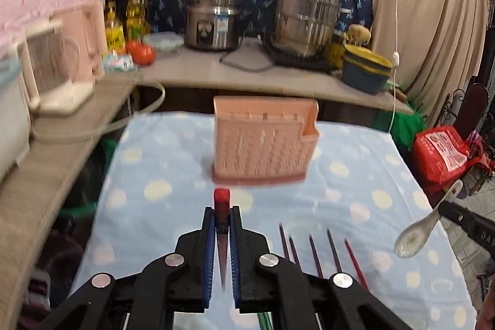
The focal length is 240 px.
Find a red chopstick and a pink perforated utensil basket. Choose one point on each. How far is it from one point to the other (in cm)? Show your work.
Red chopstick: at (361, 273), depth ≈ 29.3 cm
Pink perforated utensil basket: at (265, 138), depth ≈ 37.7 cm
Gap in the image plane ≈ 25.9 cm
Depth gap = 37.7 - 29.3 = 8.4 cm
Distance = √(gap in the image plane² + depth gap²) = √(25.9² + 8.4²) = 27.2 cm
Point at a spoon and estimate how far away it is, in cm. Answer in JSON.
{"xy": [411, 242], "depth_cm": 17.5}
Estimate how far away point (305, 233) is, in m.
0.361
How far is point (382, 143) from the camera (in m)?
0.586
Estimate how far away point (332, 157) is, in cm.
51.4
